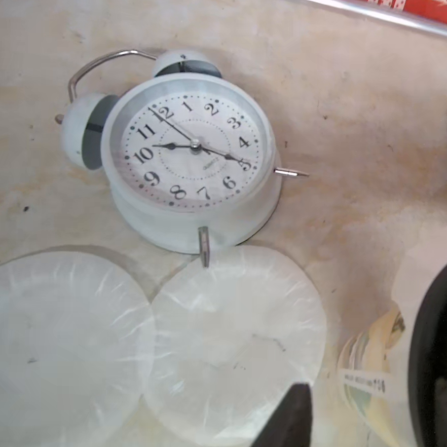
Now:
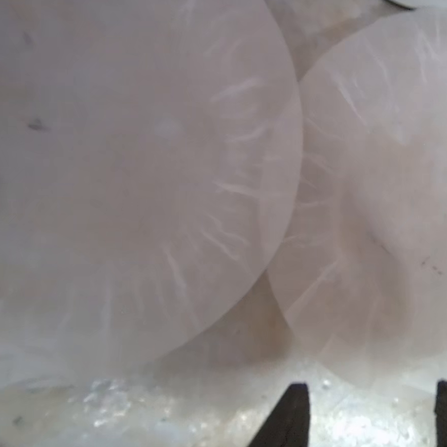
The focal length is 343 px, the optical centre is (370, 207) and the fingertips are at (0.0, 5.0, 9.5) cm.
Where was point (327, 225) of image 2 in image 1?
[175, 363]
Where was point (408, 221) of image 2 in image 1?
[223, 348]
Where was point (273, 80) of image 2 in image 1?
[138, 306]
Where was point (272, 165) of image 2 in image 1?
[142, 342]
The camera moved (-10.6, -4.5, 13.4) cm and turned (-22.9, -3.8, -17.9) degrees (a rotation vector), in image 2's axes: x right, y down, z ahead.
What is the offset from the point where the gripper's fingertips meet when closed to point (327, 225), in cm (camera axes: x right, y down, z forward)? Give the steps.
In image 1: (175, 363)
Lens distortion: small
Corrected for the turn = (175, 363) rotated by (22.9, 3.8, 17.9) degrees = (200, 160)
Disparity in x = 200 - 327 = -127 px
Pixels from centre = 200 - 370 = -170 px
Depth = (focal length · move right - pixels from centre · move ahead) / disparity = (343 · (-10.6) - (-170) · 13.4) / (-127) = (-3635.8 - (-2278)) / (-127) = -1357.8 / (-127) = 10.7 cm
Right of the camera = (x - centre x) · depth / focal length = (327 - 370) · 10.7 / 343 = -1.3 cm
Down from the camera = (y - centre y) · depth / focal length = (225 - 207) · 10.7 / 343 = 0.6 cm
Offset = (right, down, depth) - fingertips = (-1.3, 0.6, 10.7) - (0.0, 5.0, 9.5) = (-1.3, -4.4, 1.2) cm
Between the fingers? no
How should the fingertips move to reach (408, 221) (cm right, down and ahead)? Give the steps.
In image 1: (223, 348)
Lens distortion: small
Corrected for the turn = (223, 348) rotated by (22.9, 3.8, 17.9) degrees = (243, 161)
Disparity in x = 243 - 408 = -165 px
Pixels from centre = 243 - 370 = -127 px
Depth = (focal length · move right - pixels from centre · move ahead) / disparity = (343 · (-10.6) - (-127) · 13.4) / (-165) = (-3635.8 - (-1701.8)) / (-165) = -1934 / (-165) = 11.7 cm
Right of the camera = (x - centre x) · depth / focal length = (408 - 370) · 11.7 / 343 = 1.3 cm
Down from the camera = (y - centre y) · depth / focal length = (221 - 207) · 11.7 / 343 = 0.5 cm
Offset = (right, down, depth) - fingertips = (1.3, 0.5, 11.7) - (0.0, 5.0, 9.5) = (1.3, -4.5, 2.2) cm
Between the fingers? no
